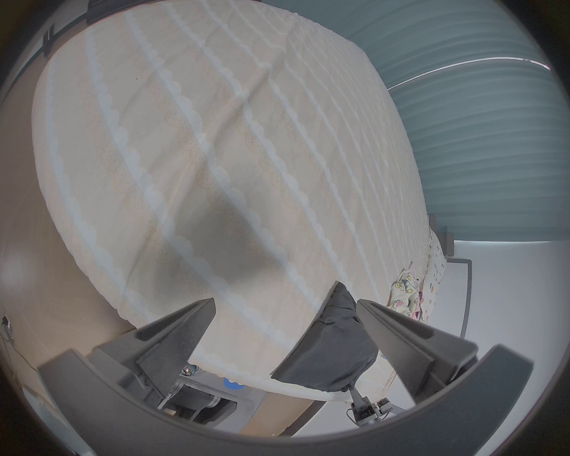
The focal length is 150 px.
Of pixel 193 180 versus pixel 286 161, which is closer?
pixel 193 180

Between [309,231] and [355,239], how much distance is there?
0.130m

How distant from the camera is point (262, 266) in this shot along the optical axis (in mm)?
180

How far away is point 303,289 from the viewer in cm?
21.7

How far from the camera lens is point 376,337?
6.5 centimetres

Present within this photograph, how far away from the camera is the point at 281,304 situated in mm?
194

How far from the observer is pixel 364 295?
0.327m

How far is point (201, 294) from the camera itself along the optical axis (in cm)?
14.0

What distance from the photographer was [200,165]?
5.51 inches

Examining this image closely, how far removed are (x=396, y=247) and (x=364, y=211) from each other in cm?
27.4

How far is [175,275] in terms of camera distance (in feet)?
0.414

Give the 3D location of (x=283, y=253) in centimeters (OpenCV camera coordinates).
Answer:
(-0.1, 3.3, 19.7)

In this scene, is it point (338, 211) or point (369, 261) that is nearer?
point (338, 211)

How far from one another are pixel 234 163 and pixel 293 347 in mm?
272

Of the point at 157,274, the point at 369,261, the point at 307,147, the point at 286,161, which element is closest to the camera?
the point at 157,274

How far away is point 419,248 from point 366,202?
2.551 ft

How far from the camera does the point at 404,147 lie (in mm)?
648

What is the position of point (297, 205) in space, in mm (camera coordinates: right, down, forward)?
(19, -31, 212)

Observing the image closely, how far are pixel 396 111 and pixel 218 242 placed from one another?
4.010 feet

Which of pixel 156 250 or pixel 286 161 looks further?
pixel 286 161

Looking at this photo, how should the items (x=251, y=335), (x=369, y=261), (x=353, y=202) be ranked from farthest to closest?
(x=369, y=261) > (x=353, y=202) > (x=251, y=335)

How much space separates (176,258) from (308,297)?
187 millimetres

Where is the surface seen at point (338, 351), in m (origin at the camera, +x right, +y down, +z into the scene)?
(0.105, 0.240, 0.239)
